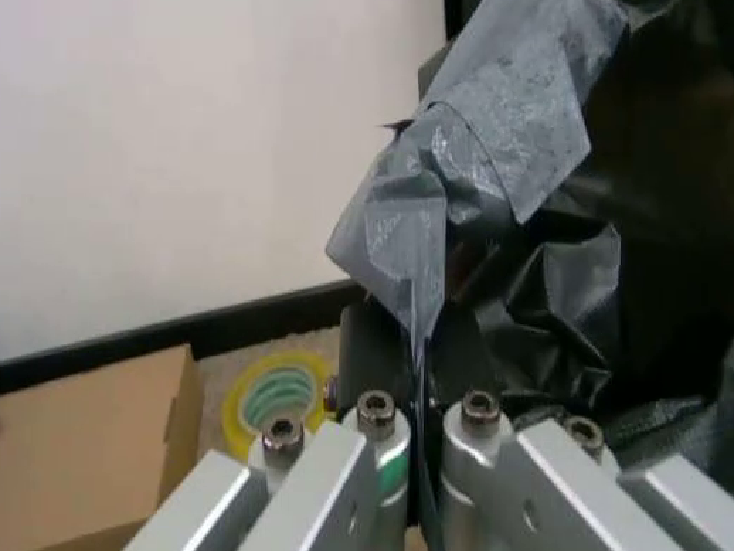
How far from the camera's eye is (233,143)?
0.52m

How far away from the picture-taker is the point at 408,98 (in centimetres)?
52.4

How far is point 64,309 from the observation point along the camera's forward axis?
0.57m

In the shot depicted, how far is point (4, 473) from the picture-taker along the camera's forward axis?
1.405 feet

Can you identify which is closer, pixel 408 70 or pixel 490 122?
pixel 490 122

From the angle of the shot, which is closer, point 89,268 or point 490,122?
point 490,122

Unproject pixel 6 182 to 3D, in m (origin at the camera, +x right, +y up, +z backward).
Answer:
(-0.401, 0.078, -0.503)

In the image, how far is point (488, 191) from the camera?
0.370ft

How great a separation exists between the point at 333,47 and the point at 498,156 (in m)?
0.42

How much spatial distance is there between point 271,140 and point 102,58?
0.18 m

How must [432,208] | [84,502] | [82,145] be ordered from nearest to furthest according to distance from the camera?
[432,208] < [84,502] < [82,145]

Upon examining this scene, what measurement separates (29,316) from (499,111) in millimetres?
648

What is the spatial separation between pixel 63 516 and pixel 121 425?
0.08 meters

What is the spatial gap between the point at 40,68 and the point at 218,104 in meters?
0.18

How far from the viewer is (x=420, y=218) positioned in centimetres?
11.4

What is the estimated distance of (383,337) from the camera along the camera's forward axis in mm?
115

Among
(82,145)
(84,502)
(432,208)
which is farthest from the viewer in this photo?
(82,145)

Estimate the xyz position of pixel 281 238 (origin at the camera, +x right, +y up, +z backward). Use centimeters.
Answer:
(-10.6, 3.4, -57.2)

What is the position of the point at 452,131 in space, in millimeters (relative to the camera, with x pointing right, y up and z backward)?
(21, 26, -113)

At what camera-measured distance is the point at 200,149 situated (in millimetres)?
518

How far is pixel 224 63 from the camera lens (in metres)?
0.49

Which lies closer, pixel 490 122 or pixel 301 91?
pixel 490 122

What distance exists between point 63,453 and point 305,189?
0.32 metres
